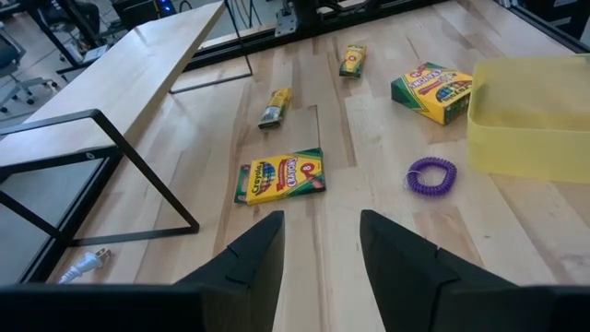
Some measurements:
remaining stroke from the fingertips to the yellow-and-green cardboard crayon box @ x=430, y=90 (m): 0.31
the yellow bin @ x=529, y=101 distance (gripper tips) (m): 0.37
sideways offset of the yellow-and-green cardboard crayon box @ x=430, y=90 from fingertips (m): right: 0.16
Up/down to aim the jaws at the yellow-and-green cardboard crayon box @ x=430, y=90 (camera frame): up
